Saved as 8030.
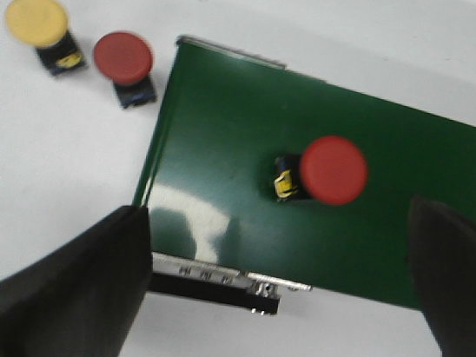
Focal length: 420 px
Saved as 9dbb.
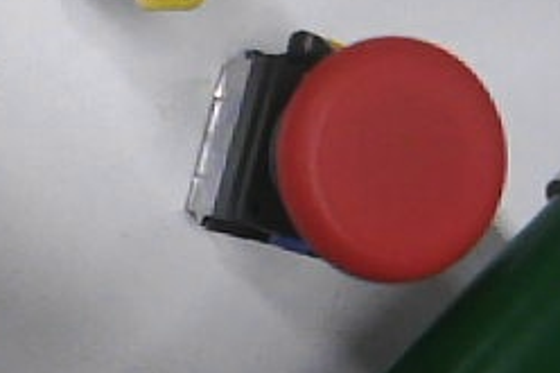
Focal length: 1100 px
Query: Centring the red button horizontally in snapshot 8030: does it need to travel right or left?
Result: left
